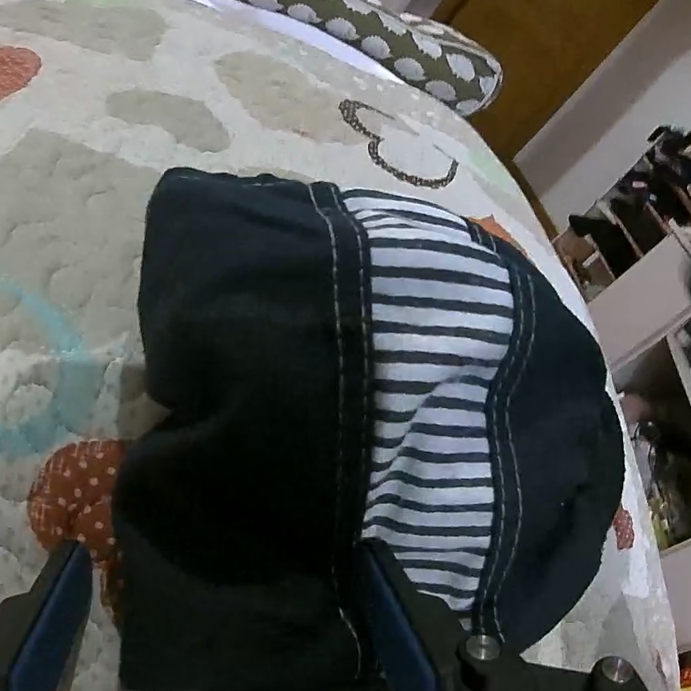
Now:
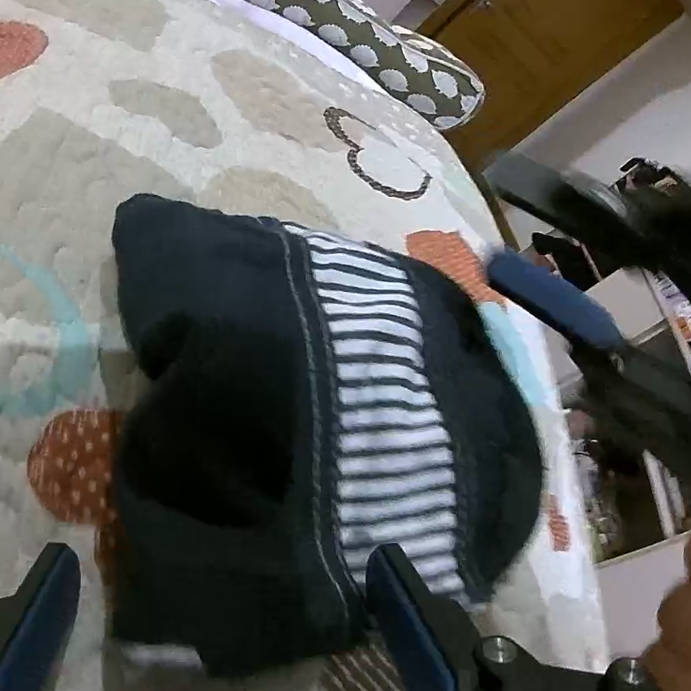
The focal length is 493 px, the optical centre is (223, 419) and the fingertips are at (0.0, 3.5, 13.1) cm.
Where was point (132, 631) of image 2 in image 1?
[142, 682]
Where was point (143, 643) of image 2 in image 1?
out of view
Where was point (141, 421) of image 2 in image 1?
[150, 448]
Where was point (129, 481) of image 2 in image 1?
[138, 514]
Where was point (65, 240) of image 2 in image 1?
[62, 260]
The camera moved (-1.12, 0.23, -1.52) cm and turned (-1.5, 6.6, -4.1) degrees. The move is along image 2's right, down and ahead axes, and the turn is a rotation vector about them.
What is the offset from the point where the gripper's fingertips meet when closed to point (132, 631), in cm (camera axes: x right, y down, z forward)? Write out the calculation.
Same point in image 1: (142, 682)
Lens distortion: significant, but it mostly cancels in the depth
With the camera's turn undone = (142, 682) rotated by (1.5, -6.6, 4.1) degrees = (65, 664)
Disparity in x = 65 - 132 = -67 px
Pixels from centre = 65 - 223 = -158 px
Depth = (focal length · move right - pixels from centre · move ahead) / disparity = (493 · (-1.12) - (-158) · (-1.52)) / (-67) = (-552.16 - 240.16) / (-67) = -792.32 / (-67) = 11.8 cm
Right of the camera ≈ -2.4 cm
Down from the camera ≈ 5.5 cm
Offset = (right, down, depth) - fingertips = (-2.4, 5.5, 11.8) - (0.0, 3.5, 13.1) = (-2.4, 2.0, -1.3) cm
Between the fingers? maybe
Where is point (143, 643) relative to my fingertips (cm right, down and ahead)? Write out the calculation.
Same point in image 1: out of view, so can't triangulate
Depth by eye ≈ 11.6 cm
Right of the camera ≈ -2.0 cm
Down from the camera ≈ 5.7 cm
Offset = (right, down, depth) - fingertips = (-2.0, 5.7, 11.6) - (0.0, 3.5, 13.1) = (-2.0, 2.2, -1.5) cm
Between the fingers? no
